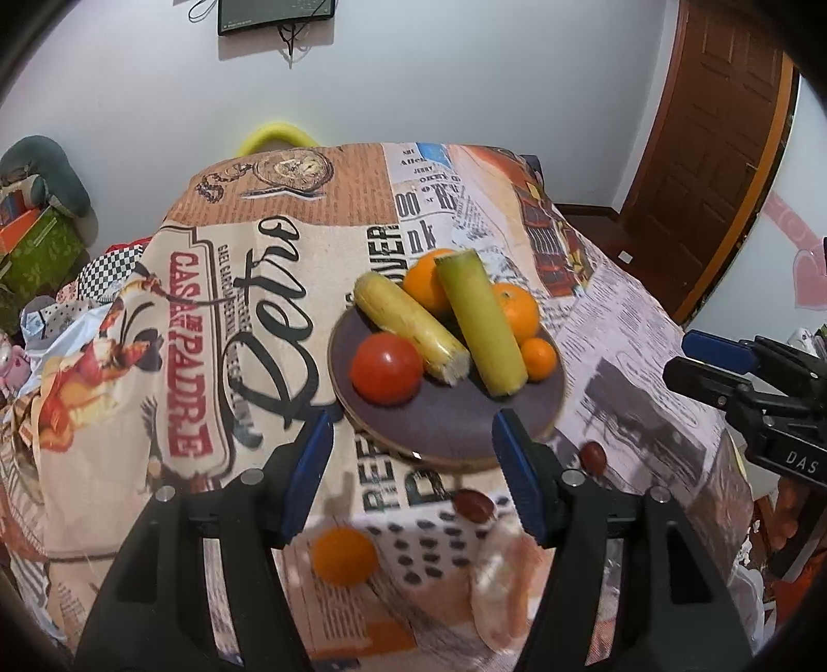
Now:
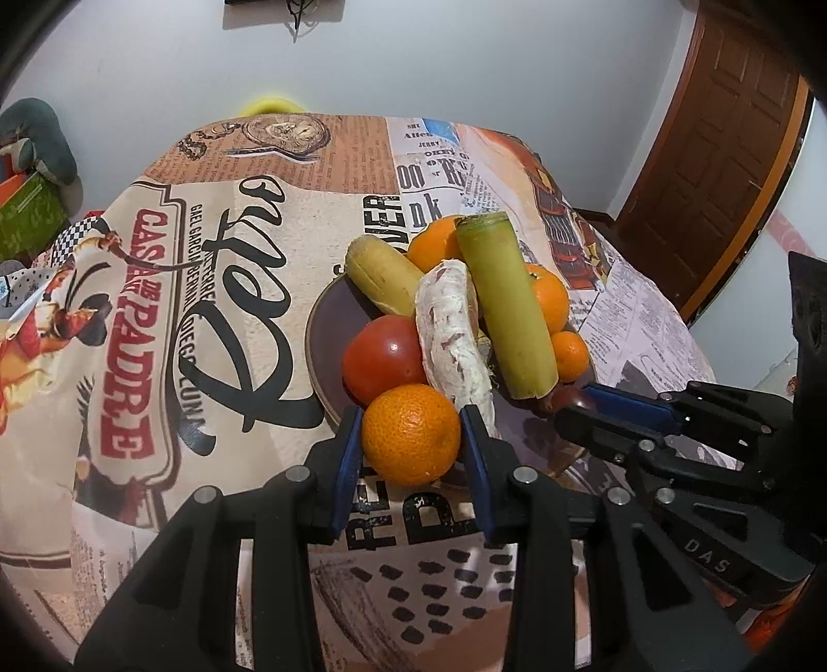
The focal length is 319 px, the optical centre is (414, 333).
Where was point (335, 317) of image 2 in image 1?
[349, 339]
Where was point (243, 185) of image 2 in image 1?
[262, 226]
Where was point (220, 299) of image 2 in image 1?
[256, 329]
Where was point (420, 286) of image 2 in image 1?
[408, 316]
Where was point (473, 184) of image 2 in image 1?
[464, 206]
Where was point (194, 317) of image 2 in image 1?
[236, 344]
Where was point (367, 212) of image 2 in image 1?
[371, 243]
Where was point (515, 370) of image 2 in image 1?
[490, 376]
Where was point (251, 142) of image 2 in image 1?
[263, 183]
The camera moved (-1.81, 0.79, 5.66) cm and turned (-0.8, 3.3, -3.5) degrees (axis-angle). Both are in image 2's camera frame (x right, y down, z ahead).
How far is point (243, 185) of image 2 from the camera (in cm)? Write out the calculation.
Same point in image 1: (262, 226)
Lens distortion: too large to triangulate
Depth ≈ 27.6 cm
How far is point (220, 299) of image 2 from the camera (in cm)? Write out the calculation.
Same point in image 1: (256, 329)
Lens distortion: too large to triangulate
Depth ≈ 19.2 cm
